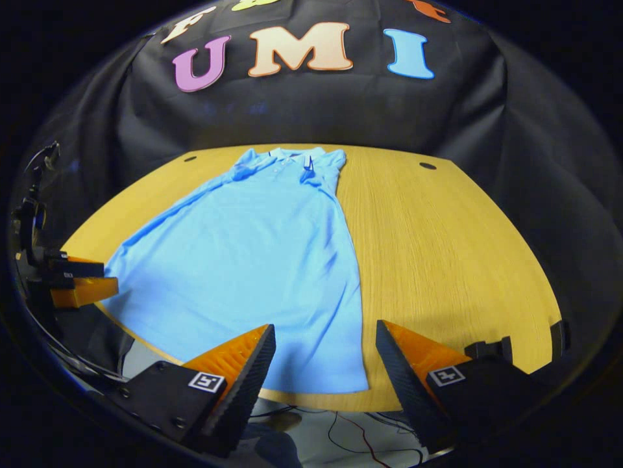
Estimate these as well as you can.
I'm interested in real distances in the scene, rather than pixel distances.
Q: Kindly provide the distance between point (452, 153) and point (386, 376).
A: approximately 34.1in
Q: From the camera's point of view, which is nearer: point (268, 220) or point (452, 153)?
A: point (268, 220)
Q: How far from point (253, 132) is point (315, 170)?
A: approximately 16.6in
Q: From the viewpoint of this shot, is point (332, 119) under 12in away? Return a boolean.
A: false
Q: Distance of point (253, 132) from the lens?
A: approximately 27.0in
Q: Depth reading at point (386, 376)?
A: approximately 5.6in
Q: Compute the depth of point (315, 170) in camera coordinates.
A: approximately 18.3in
